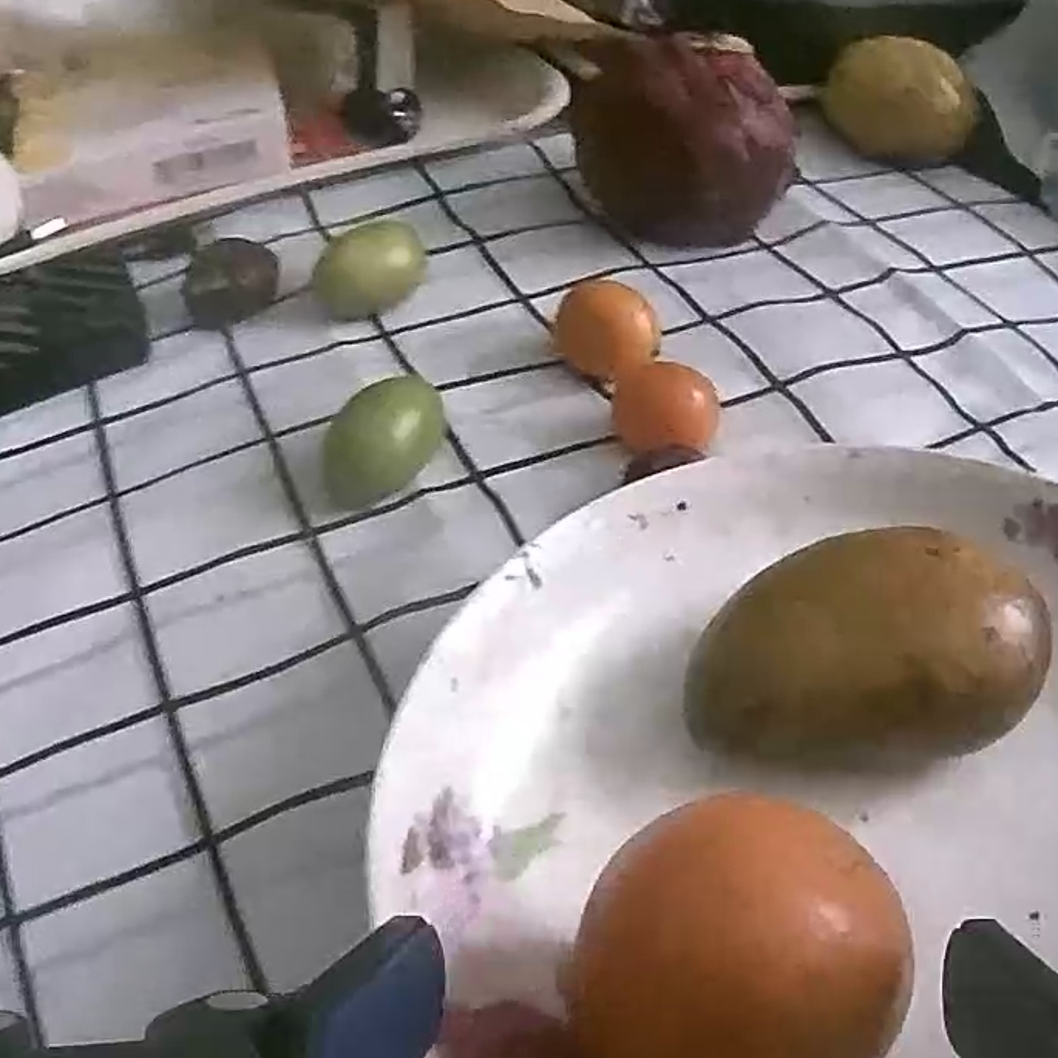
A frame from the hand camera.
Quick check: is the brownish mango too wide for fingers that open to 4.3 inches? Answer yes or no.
no
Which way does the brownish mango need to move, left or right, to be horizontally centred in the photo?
left
